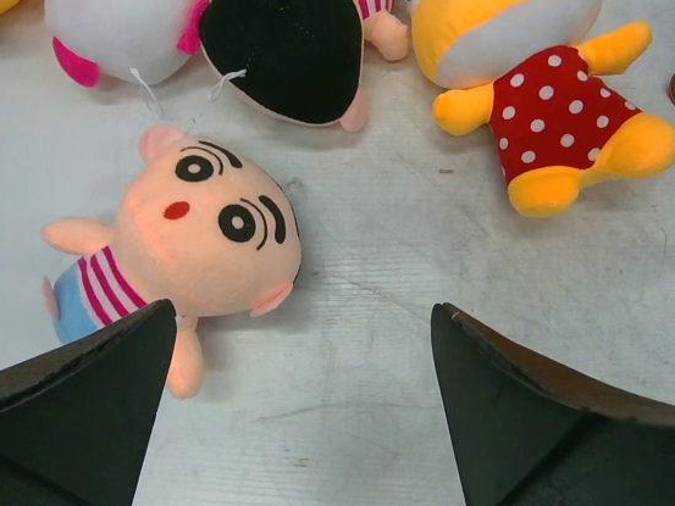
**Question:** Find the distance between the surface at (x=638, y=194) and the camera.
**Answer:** about 34.6cm

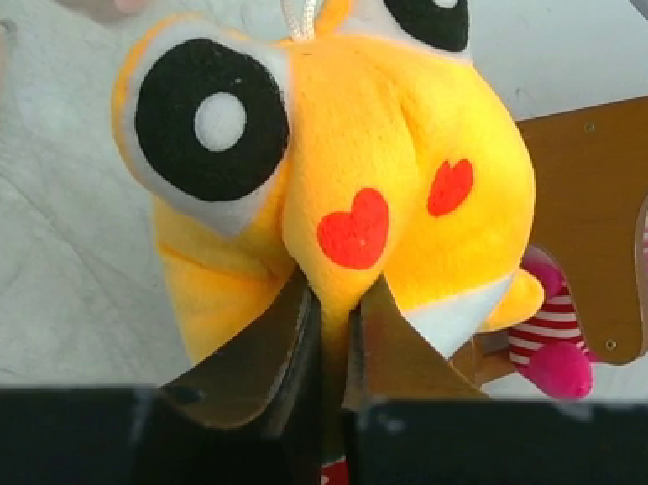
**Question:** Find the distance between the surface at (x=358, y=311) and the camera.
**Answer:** about 11.1cm

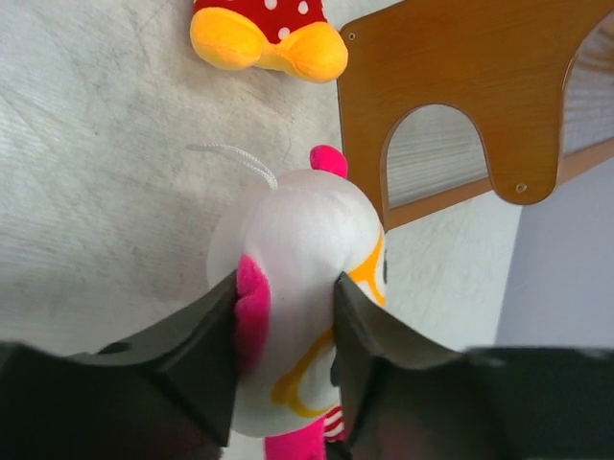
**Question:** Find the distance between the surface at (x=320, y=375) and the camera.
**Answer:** about 14.2cm

